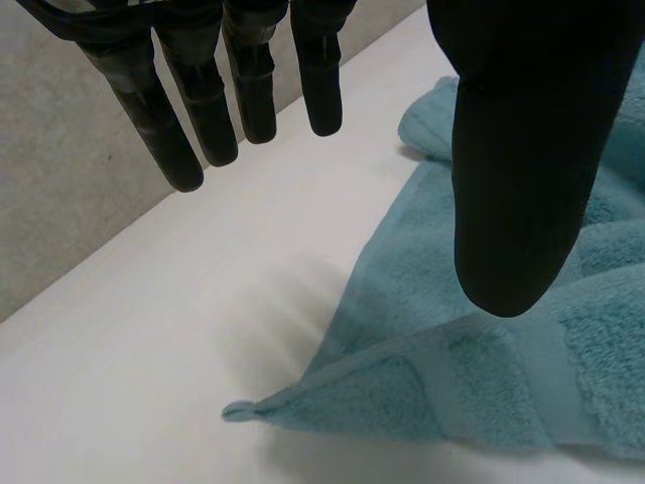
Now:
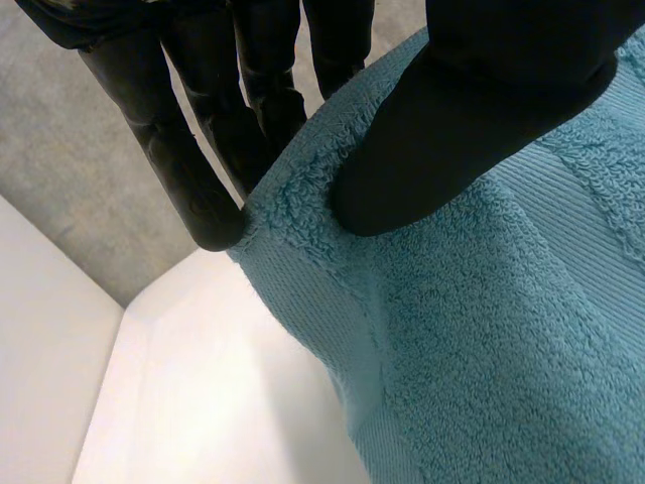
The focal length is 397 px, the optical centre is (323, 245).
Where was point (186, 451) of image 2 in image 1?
out of view
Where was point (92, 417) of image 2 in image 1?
out of view
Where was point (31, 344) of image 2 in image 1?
out of view
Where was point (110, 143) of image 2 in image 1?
out of view
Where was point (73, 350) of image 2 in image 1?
out of view
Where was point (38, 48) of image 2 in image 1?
out of view
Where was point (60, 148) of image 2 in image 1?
out of view
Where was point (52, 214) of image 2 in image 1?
out of view
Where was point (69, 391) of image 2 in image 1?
out of view
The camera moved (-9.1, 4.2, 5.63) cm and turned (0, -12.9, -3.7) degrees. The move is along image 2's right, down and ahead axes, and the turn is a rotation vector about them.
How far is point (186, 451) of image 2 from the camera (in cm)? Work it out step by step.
In image 1: out of view, so can't triangulate
Depth ≈ 29.2 cm
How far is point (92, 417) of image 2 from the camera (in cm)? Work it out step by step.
In image 1: out of view, so can't triangulate
Depth ≈ 39.0 cm
